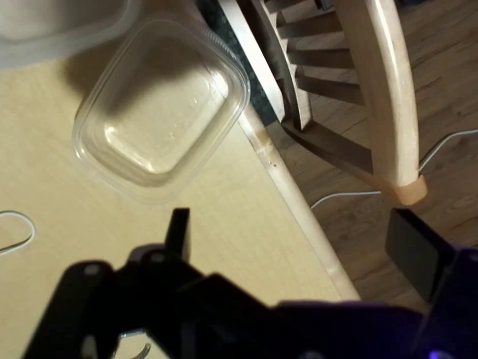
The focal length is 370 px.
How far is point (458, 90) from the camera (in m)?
1.257
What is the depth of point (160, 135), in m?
0.485
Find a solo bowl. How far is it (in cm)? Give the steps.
Location: (162, 107)
Opposite edges: (105, 69), (217, 147)
Span in pixels = √((217 - 105)² + (147 - 69)²) = 136 px
Real span ≈ 16.9 cm
Distance = focal length × real span / span in pixels = 370 × 16.9 / 136 = 46.0 cm
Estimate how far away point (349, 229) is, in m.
1.422
